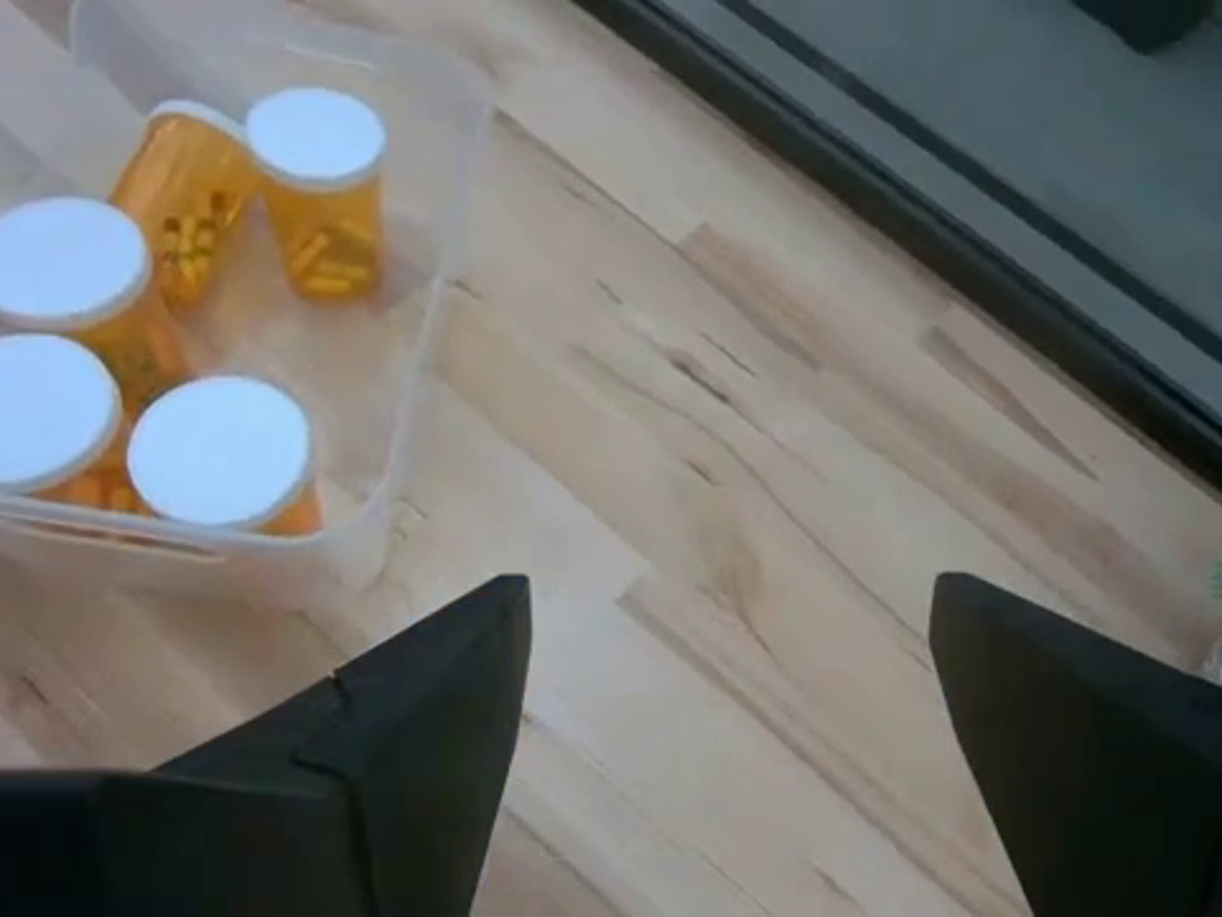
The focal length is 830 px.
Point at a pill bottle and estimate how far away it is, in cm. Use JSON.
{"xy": [314, 131], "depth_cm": 28.1}
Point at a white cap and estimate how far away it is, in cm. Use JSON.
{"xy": [16, 419], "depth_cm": 21.2}
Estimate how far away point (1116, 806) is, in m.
0.069
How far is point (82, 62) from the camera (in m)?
0.358
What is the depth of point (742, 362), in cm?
36.6
